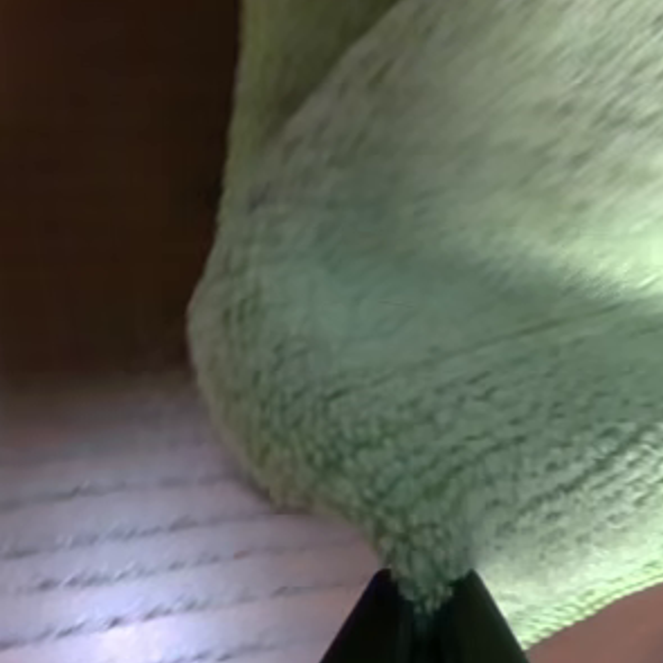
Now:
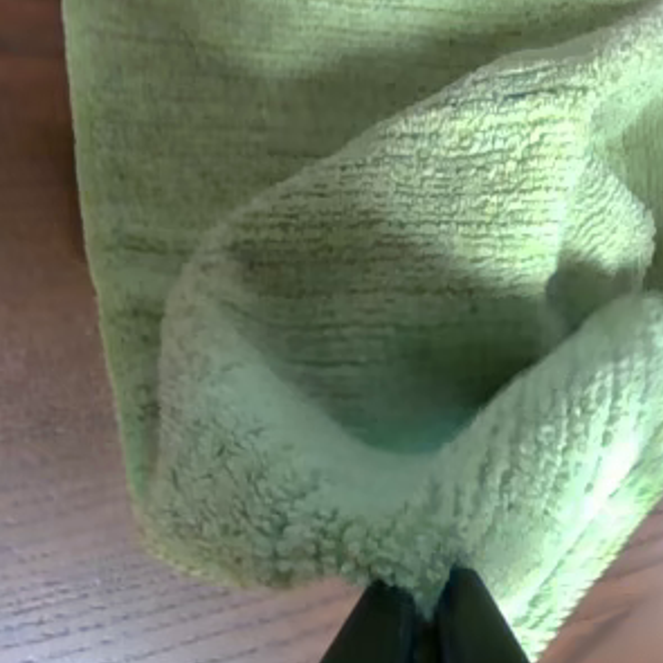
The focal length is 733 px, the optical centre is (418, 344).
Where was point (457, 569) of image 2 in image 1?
on the gripper
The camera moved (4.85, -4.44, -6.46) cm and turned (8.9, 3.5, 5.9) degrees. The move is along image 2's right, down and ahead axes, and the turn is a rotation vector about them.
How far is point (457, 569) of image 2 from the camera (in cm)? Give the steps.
In image 1: it moves with the camera, so can't triangulate
Depth by eye ~ 9.1 cm
